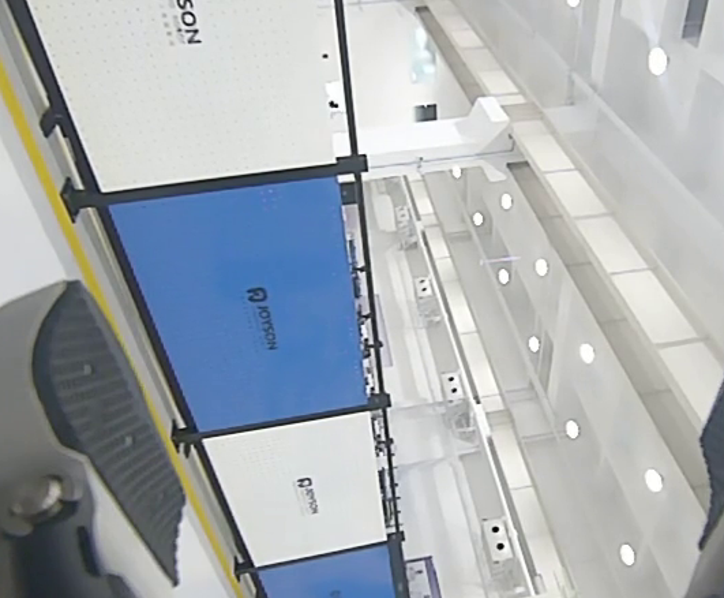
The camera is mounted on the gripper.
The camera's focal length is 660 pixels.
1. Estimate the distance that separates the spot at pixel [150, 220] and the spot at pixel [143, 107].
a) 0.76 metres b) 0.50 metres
b)
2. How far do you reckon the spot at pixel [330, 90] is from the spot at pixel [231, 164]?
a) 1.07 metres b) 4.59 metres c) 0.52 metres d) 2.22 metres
c)
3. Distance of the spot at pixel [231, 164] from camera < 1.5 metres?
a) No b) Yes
a)
